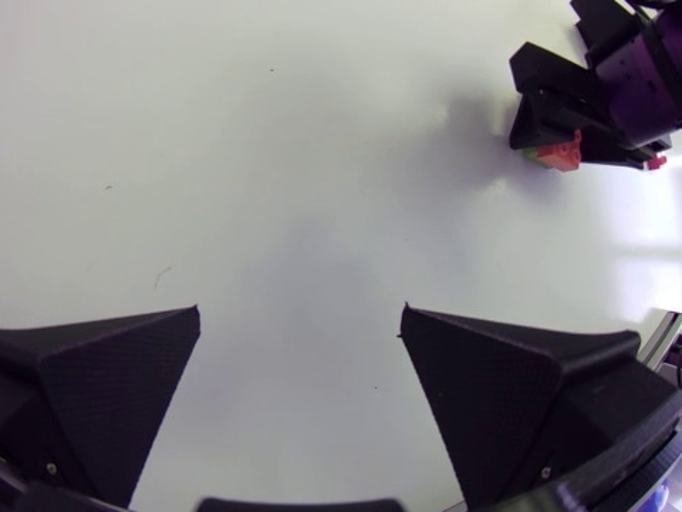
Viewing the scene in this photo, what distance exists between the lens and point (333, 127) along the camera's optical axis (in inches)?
7.96

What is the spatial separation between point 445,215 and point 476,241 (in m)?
0.031

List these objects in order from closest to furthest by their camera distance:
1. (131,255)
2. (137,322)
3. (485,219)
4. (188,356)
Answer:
(137,322) → (188,356) → (131,255) → (485,219)

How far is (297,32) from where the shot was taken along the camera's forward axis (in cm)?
19.5

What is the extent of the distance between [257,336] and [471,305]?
151 millimetres

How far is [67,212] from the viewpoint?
0.593 feet

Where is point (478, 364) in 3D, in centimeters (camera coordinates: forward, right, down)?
(7.1, 3.4, 2.7)

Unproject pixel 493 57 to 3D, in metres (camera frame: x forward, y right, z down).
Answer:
(0.215, 0.137, -0.162)

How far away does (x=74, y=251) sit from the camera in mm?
183

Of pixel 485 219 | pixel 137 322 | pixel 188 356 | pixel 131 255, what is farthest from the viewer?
pixel 485 219

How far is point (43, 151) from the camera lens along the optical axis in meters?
0.173

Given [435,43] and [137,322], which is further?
[435,43]

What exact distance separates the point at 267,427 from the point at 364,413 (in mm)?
71

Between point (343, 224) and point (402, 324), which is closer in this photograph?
point (402, 324)

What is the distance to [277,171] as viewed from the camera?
20.0 cm

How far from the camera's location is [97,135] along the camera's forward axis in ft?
0.591

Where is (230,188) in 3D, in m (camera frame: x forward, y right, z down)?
(0.197, -0.071, -0.043)

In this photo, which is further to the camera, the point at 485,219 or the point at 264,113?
the point at 485,219

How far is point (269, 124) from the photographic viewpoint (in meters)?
0.197

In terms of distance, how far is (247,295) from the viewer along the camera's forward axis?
202mm

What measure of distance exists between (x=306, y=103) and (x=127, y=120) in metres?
0.134

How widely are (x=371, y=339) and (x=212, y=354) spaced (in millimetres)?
109

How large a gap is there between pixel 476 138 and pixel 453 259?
0.091m
